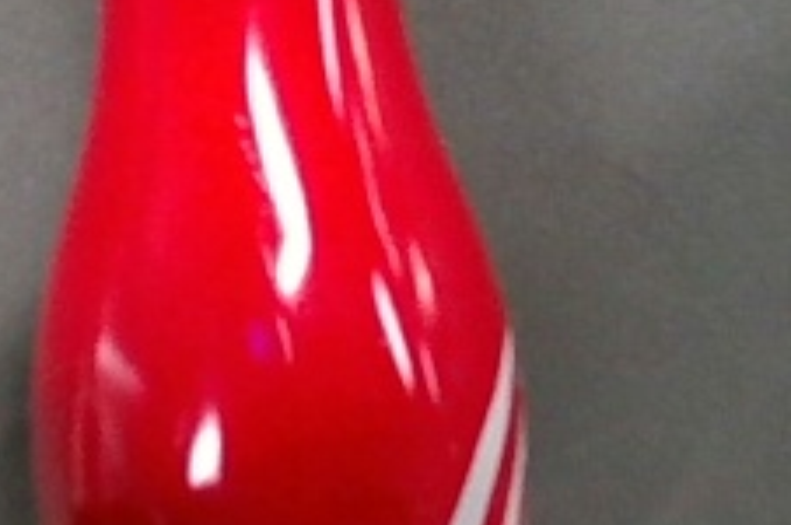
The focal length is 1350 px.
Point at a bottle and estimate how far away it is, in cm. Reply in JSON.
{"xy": [278, 390], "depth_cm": 12.4}
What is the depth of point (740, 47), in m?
0.15
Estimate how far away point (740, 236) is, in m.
0.16
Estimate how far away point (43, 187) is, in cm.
15.8
